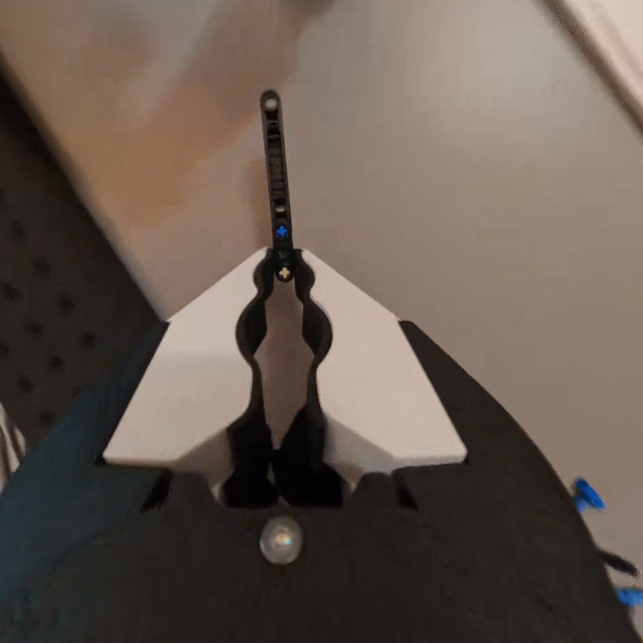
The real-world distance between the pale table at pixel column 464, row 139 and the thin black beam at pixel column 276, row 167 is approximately 9.1 centimetres.
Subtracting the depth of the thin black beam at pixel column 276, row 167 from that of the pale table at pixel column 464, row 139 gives 3.3 centimetres.
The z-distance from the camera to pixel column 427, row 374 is 8.4 centimetres.
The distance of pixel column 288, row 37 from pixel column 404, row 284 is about 12.9 centimetres.
